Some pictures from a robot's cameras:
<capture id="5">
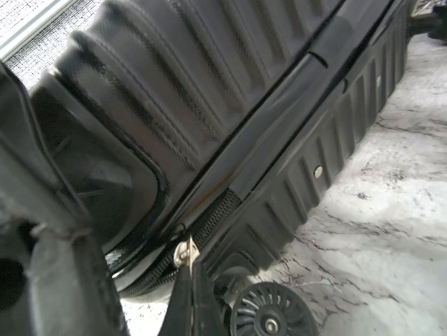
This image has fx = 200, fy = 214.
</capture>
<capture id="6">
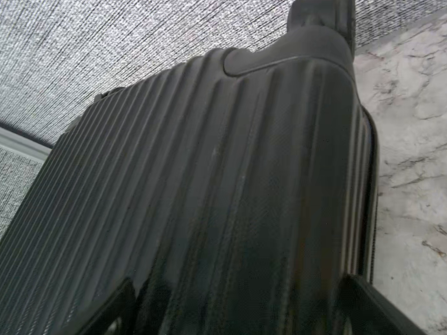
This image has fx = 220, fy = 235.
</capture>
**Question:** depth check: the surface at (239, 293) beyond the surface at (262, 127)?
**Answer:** no

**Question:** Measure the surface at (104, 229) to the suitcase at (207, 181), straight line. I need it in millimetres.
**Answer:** 85

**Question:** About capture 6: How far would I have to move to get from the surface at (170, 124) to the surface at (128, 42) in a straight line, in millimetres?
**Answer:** 340

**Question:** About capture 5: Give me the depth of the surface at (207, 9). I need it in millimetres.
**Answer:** 88

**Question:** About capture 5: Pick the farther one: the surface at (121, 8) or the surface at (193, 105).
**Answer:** surface at (193, 105)

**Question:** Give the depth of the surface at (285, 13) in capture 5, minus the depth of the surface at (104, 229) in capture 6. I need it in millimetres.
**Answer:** -39

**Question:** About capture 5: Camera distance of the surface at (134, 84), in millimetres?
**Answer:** 79

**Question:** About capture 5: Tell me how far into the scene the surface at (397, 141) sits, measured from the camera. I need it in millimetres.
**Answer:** 217

